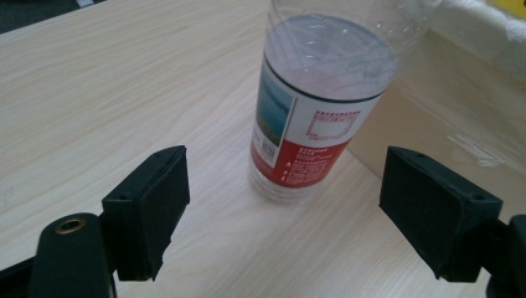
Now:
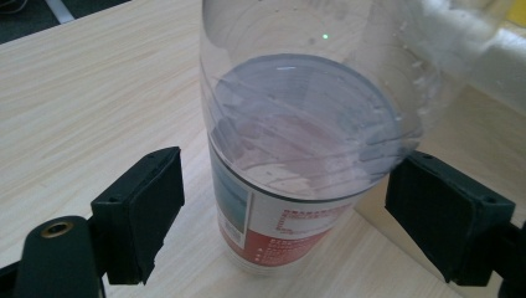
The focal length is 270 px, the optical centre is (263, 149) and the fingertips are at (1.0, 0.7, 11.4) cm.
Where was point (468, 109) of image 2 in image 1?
[442, 55]
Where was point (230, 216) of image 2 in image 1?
[269, 132]
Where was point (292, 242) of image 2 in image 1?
[315, 152]
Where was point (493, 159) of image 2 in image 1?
[460, 94]
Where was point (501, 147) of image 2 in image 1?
[465, 83]
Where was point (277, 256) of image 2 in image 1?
[300, 171]
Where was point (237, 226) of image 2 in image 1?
[274, 140]
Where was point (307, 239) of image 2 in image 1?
[326, 149]
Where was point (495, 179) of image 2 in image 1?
[462, 110]
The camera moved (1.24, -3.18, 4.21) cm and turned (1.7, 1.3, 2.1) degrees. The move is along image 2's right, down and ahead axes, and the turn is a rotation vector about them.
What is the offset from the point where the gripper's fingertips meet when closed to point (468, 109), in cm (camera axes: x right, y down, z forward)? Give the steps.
Match in image 1: (442, 55)
Lens distortion: small
Without the rotation = (442, 55) rotated by (-1.7, -1.3, -2.1) degrees = (428, 59)
Shift in y = 59 - 109 = -50 px
Pixels from centre = 59 - 149 = -90 px
Depth = (focal length * move down - pixels from centre * move ahead) / shift = (270 * (-3.18) - (-90) * 4.21) / (-50) = (-858.6 - (-378.9)) / (-50) = -479.7 / (-50) = 9.6 cm
Right of the camera = (x - centre x) * depth / focal length = (468 - 263) * 9.6 / 270 = 7.3 cm
Down from the camera = (y - centre y) * depth / focal length = (109 - 149) * 9.6 / 270 = -1.4 cm
From the fingertips = (right, down, depth) - fingertips = (7.3, -1.4, 9.6) - (1.0, 0.7, 11.4) = (6.3, -2.1, -1.8) cm
Between the fingers? no
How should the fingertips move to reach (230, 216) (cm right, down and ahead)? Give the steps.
Match in image 1: (269, 132)
Lens distortion: small
Without the rotation = (269, 132) rotated by (-1.7, -1.3, -2.1) degrees = (262, 140)
Shift in y = 140 - 216 = -76 px
Pixels from centre = 140 - 149 = -9 px
Depth = (focal length * move down - pixels from centre * move ahead) / shift = (270 * (-3.18) - (-9) * 4.21) / (-76) = (-858.6 - (-37.89)) / (-76) = -820.71 / (-76) = 10.8 cm
Right of the camera = (x - centre x) * depth / focal length = (230 - 263) * 10.8 / 270 = -1.3 cm
Down from the camera = (y - centre y) * depth / focal length = (216 - 149) * 10.8 / 270 = 2.7 cm
From the fingertips = (right, down, depth) - fingertips = (-1.3, 2.7, 10.8) - (1.0, 0.7, 11.4) = (-2.3, 2.0, -0.6) cm
Between the fingers? maybe
